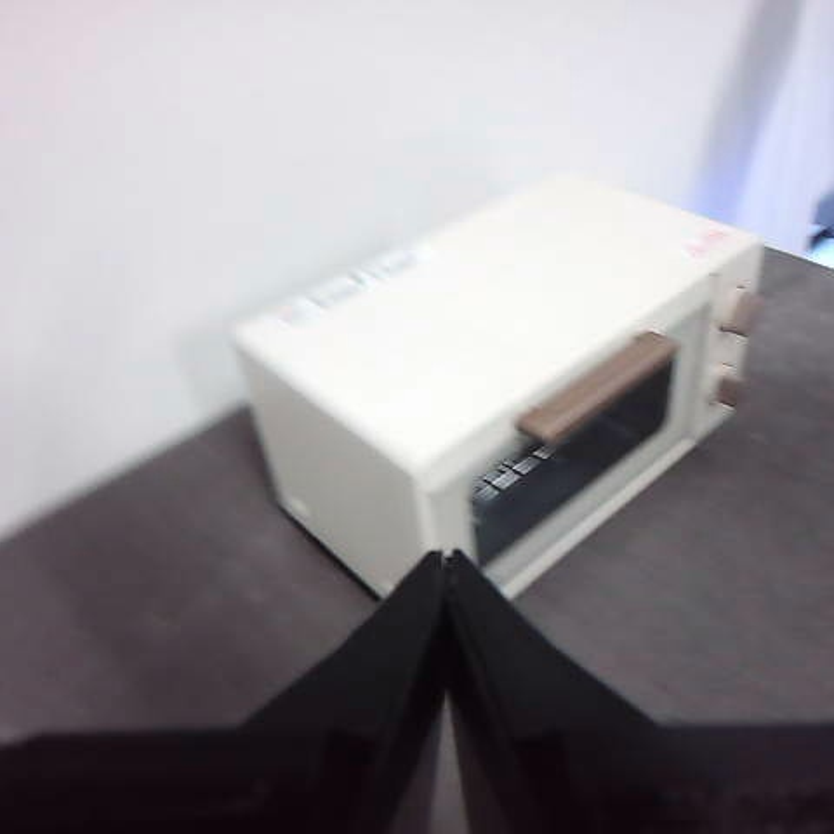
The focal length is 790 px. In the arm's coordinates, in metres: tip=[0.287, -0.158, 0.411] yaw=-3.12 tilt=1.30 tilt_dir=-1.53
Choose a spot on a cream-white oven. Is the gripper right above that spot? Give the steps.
Cream-white oven: at (478, 390)
Where the gripper would land: below the picture
Gap right in the picture ≈ 0.008 m
Gap up in the picture ≈ 0.323 m
Picture right, in the arm's axes = (cos(yaw), sin(yaw)) = (cos(-3.12), sin(-3.12)) = (-1.000, -0.022)
Picture up, in the arm's axes = (-sin(yaw), cos(yaw)) = (0.022, -1.000)
Move = gap right × picture right + gap up × picture up = 0.008 × (-1.000, -0.022) + 0.323 × (0.022, -1.000) = (-0.001, -0.323) m
New position = tip + move = (0.287, -0.158) + (-0.001, -0.323) = (0.286, -0.481) m
Length of the move = √((-0.001)² + (-0.323)²) = 0.323 m
Lined up (within 0.02 m)? 0.323 ≥ 0.02, so no
